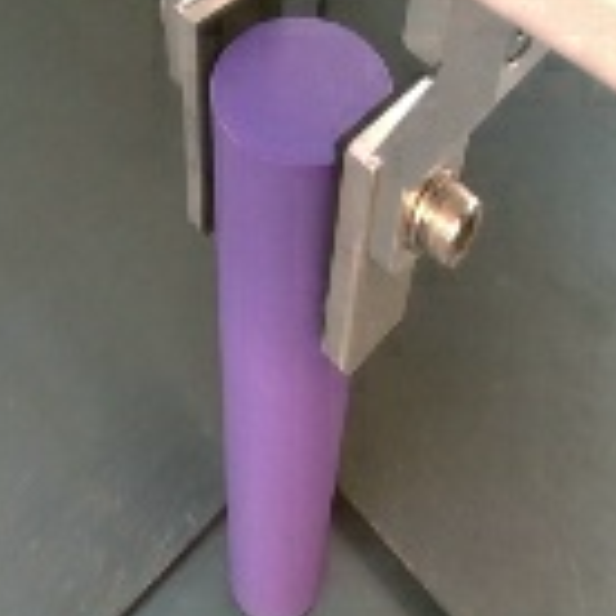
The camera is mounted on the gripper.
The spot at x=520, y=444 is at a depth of 22.2 centimeters.
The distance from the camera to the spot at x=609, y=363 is 21.4 centimeters.
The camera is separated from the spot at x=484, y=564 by 22.3 centimeters.
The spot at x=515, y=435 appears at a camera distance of 22.3 centimeters.
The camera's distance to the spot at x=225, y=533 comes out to 24.8 centimeters.
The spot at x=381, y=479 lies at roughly 24.1 centimeters from the camera.
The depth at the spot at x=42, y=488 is 20.7 centimeters.
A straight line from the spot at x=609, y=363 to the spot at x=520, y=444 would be 3.1 centimeters long.
